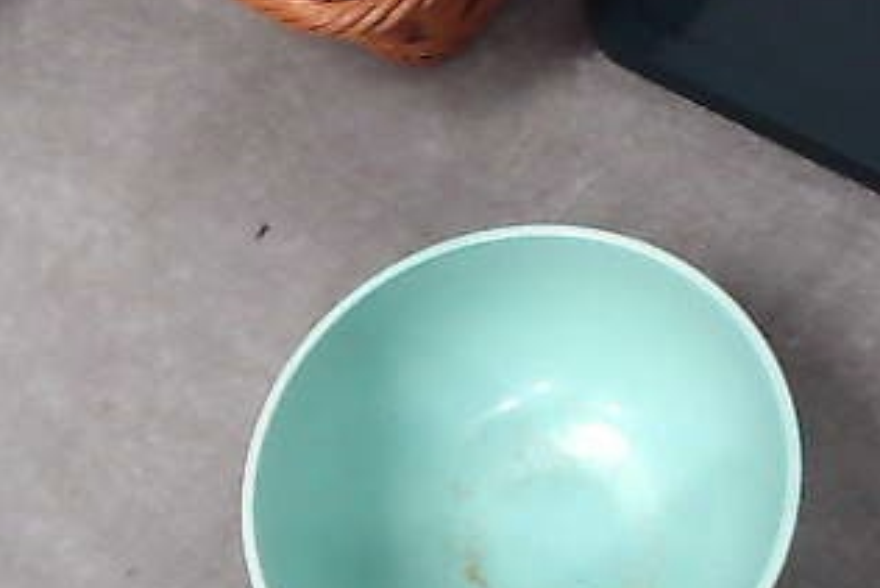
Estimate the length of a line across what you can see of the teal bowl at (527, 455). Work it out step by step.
True size ≈ 12.0 cm
Edges: (243, 489), (797, 489)
Size in pixels = 797 − 243 = 554 px
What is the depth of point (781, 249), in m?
0.32
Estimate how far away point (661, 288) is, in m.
0.28
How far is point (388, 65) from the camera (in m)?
0.39
